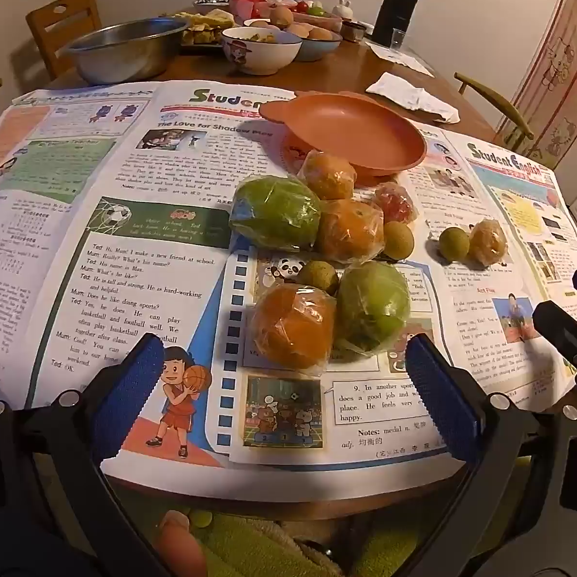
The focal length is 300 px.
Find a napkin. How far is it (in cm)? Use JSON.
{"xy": [389, 86], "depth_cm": 43.8}
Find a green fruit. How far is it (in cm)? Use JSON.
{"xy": [273, 210], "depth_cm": 16.3}
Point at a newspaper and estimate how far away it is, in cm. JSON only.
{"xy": [80, 233], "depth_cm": 17.1}
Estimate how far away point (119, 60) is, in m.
0.264
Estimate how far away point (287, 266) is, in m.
0.184
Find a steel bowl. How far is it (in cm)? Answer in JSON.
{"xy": [131, 51], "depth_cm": 26.1}
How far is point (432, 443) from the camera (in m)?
0.125
